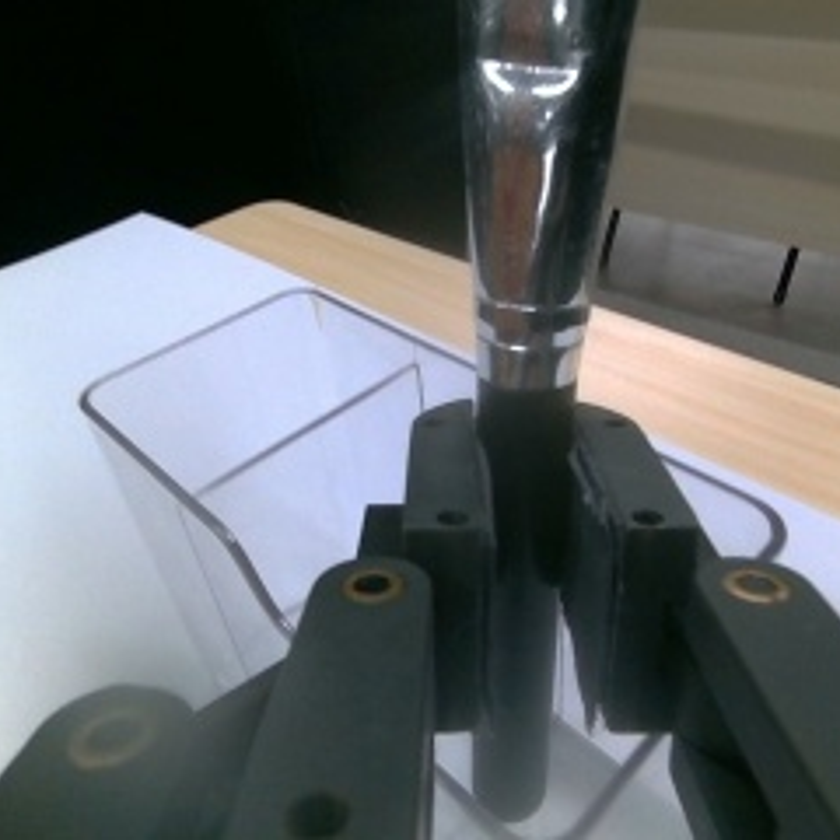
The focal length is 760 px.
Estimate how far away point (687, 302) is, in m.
1.68
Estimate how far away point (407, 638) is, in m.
0.06
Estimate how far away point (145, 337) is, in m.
0.38
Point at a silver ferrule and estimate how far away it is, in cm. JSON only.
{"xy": [540, 43], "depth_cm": 6.6}
